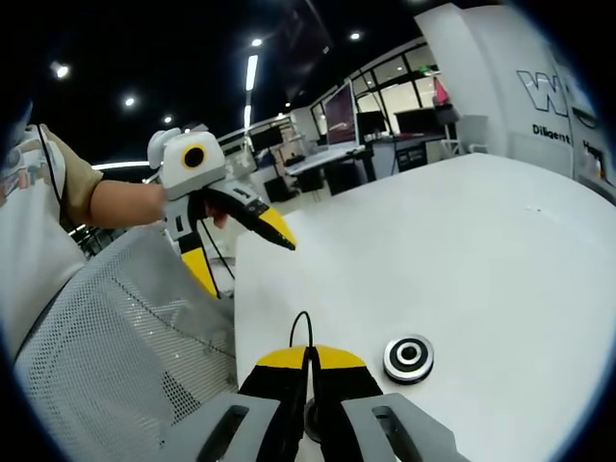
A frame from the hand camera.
The distance between the lens and point column 316, row 229 is 0.412 m.
Of point column 441, row 365 and point column 334, row 283, the lower depth value goes to point column 441, row 365.
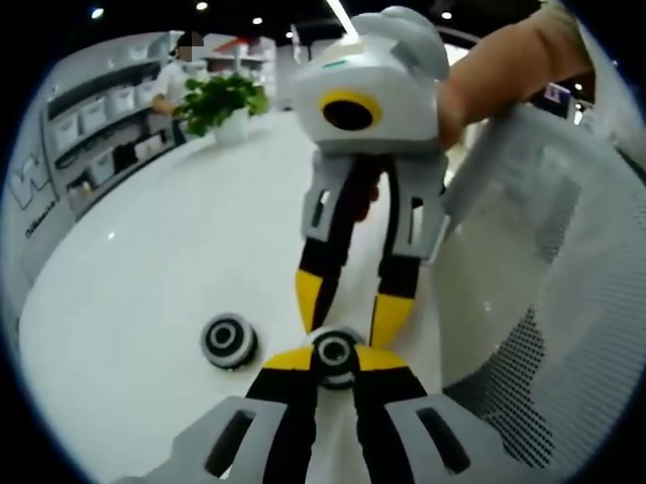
The distance between the lens and point column 195, row 395 is 0.108 m.
Of point column 336, row 66 and point column 185, row 361, the lower depth value goes to point column 336, row 66.
